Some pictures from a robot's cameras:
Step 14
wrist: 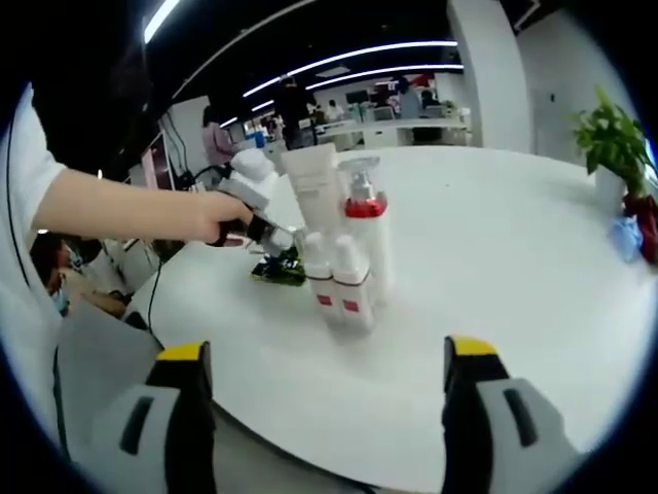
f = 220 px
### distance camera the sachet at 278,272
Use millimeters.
343 millimetres

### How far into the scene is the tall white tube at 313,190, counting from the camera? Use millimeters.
207 millimetres

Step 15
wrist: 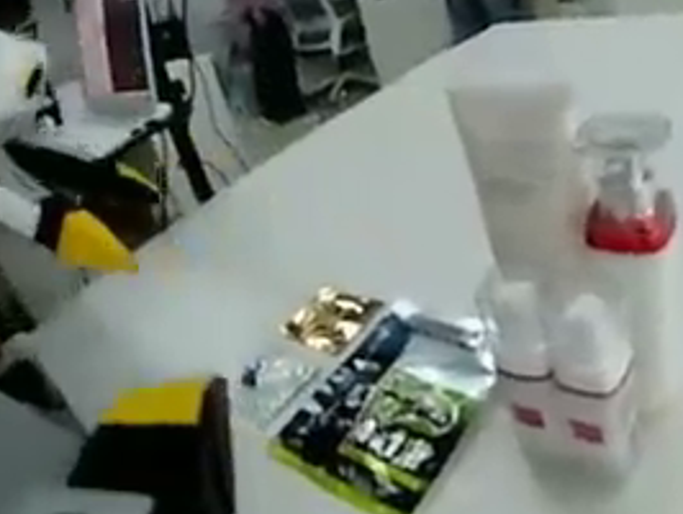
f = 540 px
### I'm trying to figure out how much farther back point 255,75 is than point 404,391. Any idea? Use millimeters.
3292 millimetres

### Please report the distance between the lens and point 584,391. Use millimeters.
199 millimetres

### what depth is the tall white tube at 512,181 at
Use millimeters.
225 millimetres

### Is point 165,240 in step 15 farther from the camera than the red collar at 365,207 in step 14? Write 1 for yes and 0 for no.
1

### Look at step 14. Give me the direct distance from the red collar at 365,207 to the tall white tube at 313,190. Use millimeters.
55 millimetres

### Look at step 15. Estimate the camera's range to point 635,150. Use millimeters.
182 millimetres

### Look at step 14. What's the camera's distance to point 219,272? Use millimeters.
401 millimetres

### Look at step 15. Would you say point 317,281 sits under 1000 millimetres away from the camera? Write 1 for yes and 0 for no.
1

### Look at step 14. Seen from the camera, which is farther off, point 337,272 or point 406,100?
point 406,100

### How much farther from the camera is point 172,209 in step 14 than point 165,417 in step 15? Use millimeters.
109 millimetres

